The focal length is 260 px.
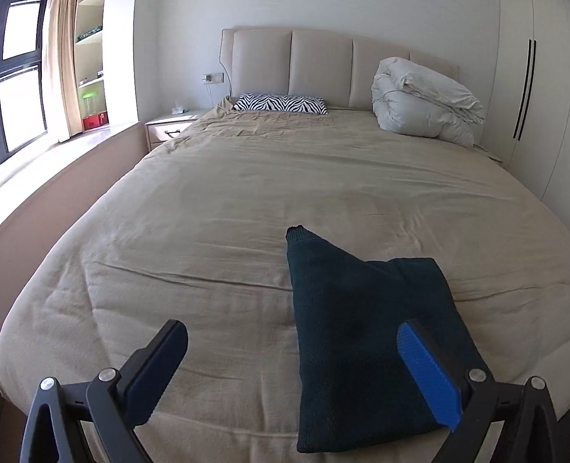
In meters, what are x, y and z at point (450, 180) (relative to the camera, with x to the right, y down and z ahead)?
(0.590, -0.191, 0.759)

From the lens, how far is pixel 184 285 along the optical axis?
0.351 m

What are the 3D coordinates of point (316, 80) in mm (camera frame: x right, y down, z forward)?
(232, -1172, 1703)

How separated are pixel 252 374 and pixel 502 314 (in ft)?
1.338

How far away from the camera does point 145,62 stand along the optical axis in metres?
1.577

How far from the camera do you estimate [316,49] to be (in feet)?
5.182

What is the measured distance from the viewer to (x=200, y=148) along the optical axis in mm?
858

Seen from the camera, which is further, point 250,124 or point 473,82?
point 473,82

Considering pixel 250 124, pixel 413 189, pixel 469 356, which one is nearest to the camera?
pixel 469 356

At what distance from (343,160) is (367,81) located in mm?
1336

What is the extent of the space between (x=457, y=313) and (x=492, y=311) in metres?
0.113

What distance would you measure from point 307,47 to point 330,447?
2142mm

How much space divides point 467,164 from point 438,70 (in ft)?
4.302

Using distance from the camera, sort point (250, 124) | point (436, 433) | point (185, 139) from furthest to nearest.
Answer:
1. point (250, 124)
2. point (185, 139)
3. point (436, 433)

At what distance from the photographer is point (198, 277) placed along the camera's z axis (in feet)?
1.202

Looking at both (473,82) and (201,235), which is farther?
(473,82)

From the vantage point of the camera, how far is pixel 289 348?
283 millimetres

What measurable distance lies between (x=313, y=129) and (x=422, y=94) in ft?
2.216

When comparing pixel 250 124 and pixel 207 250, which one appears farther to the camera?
pixel 250 124

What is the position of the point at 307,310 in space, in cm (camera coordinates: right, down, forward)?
(2.7, 9.5, 29.5)

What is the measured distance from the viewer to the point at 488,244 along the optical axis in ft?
1.507

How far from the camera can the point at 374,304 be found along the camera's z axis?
0.300 m

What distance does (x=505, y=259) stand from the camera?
41.5cm
